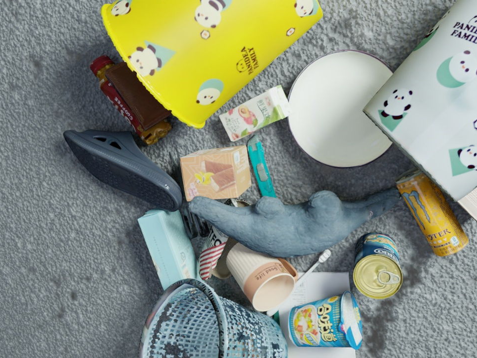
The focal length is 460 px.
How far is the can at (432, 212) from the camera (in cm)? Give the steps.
Opposite edges: (408, 171), (455, 253)
True size ≈ 15.4 cm
Size in pixels = sqrt((455 - 408)^2 + (253 - 171)^2) = 95 px
Depth = focal length * true size / size in pixels = 460 * 15.4 / 95 = 74.6 cm
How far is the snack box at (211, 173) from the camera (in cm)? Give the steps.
Opposite edges: (182, 178), (250, 170)
True size ≈ 12.0 cm
Size in pixels = sqrt((250 - 182)^2 + (178 - 170)^2) = 68 px
Depth = focal length * true size / size in pixels = 460 * 12.0 / 68 = 81.2 cm
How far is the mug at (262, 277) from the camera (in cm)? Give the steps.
Opposite edges: (232, 246), (285, 300)
True size ≈ 13.3 cm
Size in pixels = sqrt((285 - 232)^2 + (300 - 246)^2) = 76 px
Depth = focal length * true size / size in pixels = 460 * 13.3 / 76 = 80.5 cm
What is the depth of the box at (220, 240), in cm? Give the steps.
Opposite edges: (229, 198), (208, 279)
True size ≈ 15.4 cm
Size in pixels = sqrt((229 - 208)^2 + (279 - 198)^2) = 84 px
Depth = focal length * true size / size in pixels = 460 * 15.4 / 84 = 84.3 cm
